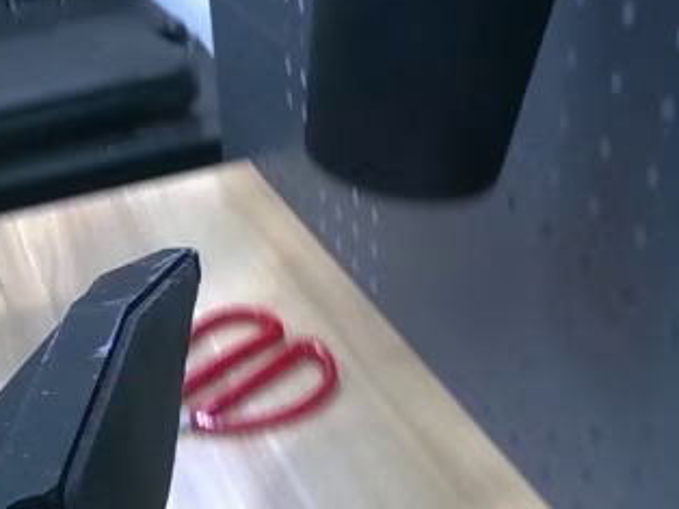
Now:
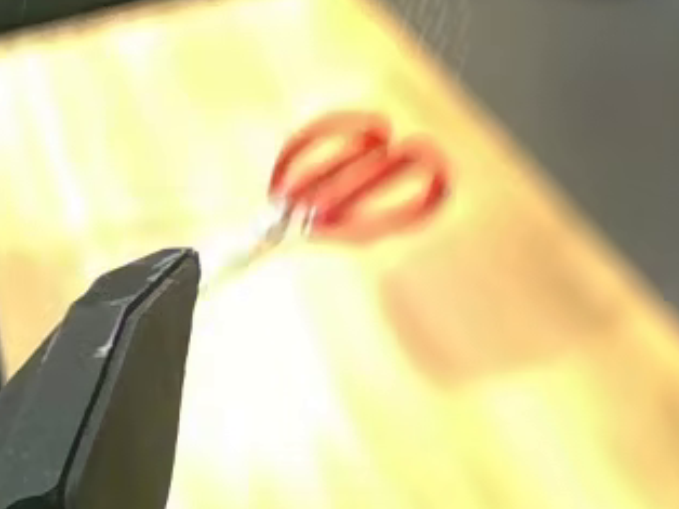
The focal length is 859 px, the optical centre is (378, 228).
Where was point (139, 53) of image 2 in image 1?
[41, 246]
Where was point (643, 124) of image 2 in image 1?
[512, 320]
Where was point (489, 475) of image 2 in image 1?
out of view
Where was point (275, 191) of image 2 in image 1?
hidden
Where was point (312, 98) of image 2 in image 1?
[209, 291]
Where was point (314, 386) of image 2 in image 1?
out of view
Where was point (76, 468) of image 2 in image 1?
on the gripper
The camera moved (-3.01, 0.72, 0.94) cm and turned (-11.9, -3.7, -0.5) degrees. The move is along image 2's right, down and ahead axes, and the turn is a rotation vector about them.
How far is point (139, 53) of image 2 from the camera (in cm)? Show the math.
Same point in image 1: (41, 246)
Lens distortion: small
Without the rotation = (41, 246) rotated by (11.9, 3.7, 0.5) degrees = (99, 65)
Parallax in x = 99 - 139 = -40 px
Pixels from centre = 99 - 378 = -279 px
Depth = (focal length * move right - pixels from centre * move ahead) / parallax = (859 * (-3.01) - (-279) * 0.94) / (-40) = (-2585.59 - (-262.26)) / (-40) = -2323.33 / (-40) = 58.1 cm
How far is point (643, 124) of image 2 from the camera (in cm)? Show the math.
Same point in image 1: (512, 320)
Lens distortion: small
Without the rotation = (512, 320) rotated by (11.9, 3.7, 0.5) degrees = (570, 142)
Parallax in x = 570 - 643 = -73 px
Pixels from centre = 570 - 378 = 192 px
Depth = (focal length * move right - pixels from centre * move ahead) / parallax = (859 * (-3.01) - 192 * 0.94) / (-73) = (-2585.59 - 180.48) / (-73) = -2766.07 / (-73) = 37.9 cm
